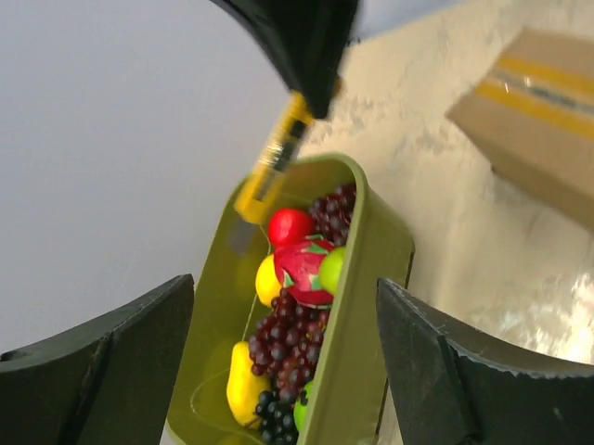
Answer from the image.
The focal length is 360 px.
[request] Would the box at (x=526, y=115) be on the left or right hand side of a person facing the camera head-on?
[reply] left
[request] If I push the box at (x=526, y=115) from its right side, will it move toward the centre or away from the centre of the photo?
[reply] toward the centre
